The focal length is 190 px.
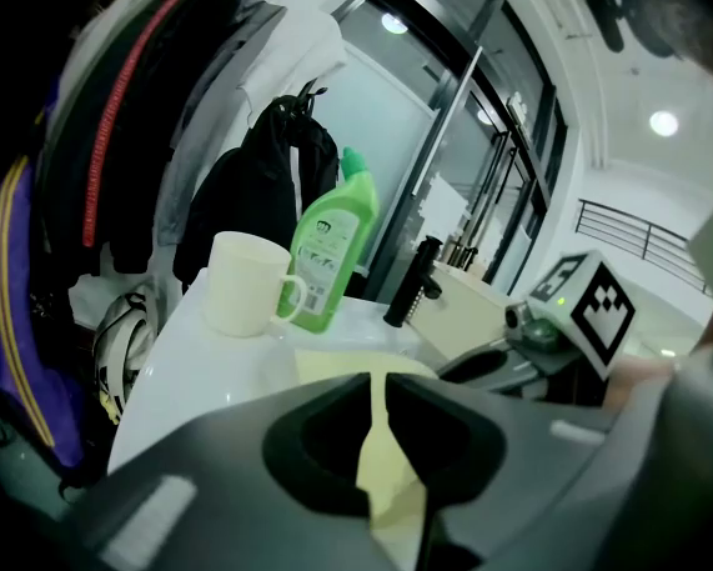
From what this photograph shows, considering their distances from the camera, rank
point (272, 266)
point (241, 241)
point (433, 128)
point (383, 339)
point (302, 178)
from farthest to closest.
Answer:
point (433, 128) → point (302, 178) → point (383, 339) → point (241, 241) → point (272, 266)

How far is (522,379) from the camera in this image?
9.3 centimetres

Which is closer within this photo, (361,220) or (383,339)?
(361,220)

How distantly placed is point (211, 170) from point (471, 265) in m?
2.048

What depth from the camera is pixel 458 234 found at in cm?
150.2

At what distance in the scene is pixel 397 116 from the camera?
0.911 meters

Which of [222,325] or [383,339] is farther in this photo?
[383,339]

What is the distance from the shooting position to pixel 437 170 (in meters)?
1.142

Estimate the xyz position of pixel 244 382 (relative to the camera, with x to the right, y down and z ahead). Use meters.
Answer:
(-0.103, 0.088, 0.150)

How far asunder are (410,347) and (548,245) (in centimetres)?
334.8

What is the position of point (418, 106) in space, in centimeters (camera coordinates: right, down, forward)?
(38.8, -119.3, 91.3)

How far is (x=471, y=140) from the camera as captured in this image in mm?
1130

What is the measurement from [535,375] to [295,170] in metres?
0.575

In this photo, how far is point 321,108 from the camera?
30.00 inches

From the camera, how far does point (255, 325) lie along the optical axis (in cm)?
19.2

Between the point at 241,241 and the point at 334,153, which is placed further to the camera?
the point at 334,153

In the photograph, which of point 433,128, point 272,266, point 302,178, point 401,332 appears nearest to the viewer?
point 272,266

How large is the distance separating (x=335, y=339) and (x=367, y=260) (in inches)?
41.29

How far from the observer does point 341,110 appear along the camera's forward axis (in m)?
0.800

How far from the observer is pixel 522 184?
1.611m

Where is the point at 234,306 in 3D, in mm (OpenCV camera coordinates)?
(-120, 21, 169)

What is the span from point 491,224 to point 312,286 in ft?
6.841

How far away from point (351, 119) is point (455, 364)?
121.7 cm
